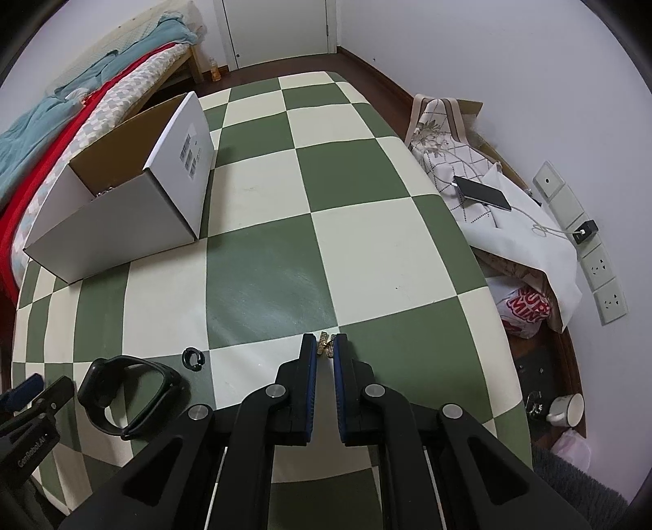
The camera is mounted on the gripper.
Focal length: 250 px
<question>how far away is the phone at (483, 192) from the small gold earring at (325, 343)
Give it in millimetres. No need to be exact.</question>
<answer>568 mm</answer>
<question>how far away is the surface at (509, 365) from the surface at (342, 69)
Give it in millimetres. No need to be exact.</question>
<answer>1914 mm</answer>
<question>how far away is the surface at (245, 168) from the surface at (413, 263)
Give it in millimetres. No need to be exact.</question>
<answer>155 mm</answer>
